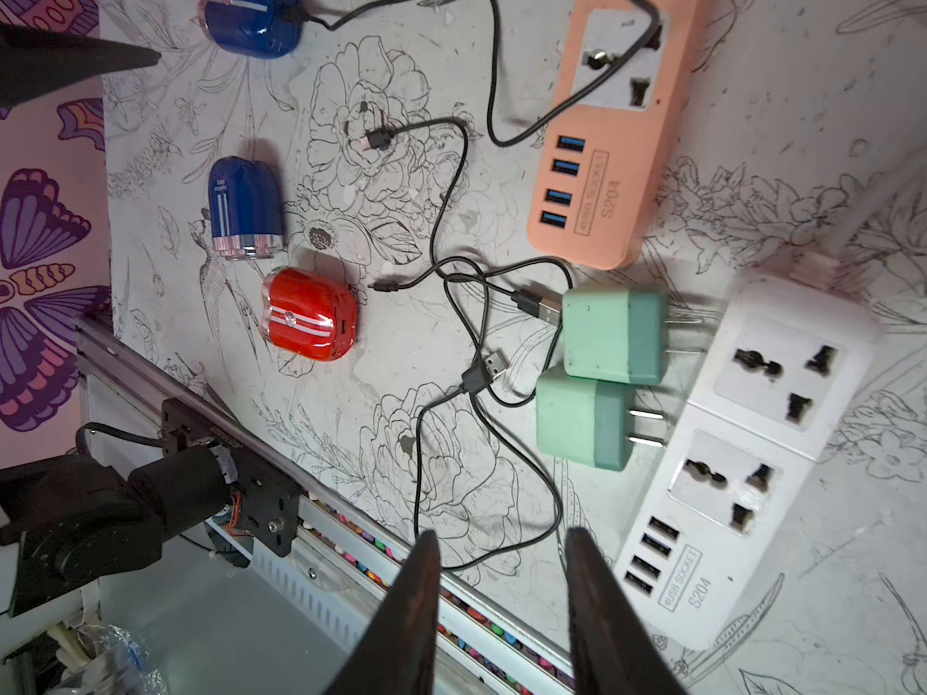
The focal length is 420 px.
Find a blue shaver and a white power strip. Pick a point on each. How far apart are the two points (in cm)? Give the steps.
Blue shaver: pixel (242, 183), depth: about 29.8 cm
White power strip: pixel (793, 346), depth: about 15.6 cm
Offset in the image plane: about 31.1 cm
Depth offset = 29.8 - 15.6 = 14.2 cm
Straight-line distance = sqrt(offset in the image plane^2 + depth offset^2) = sqrt(31.1^2 + 14.2^2) = 34.2 cm
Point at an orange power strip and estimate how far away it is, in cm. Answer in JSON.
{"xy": [608, 143], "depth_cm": 17.6}
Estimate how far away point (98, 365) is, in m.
0.52
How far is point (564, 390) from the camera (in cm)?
20.6
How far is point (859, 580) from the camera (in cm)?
18.3
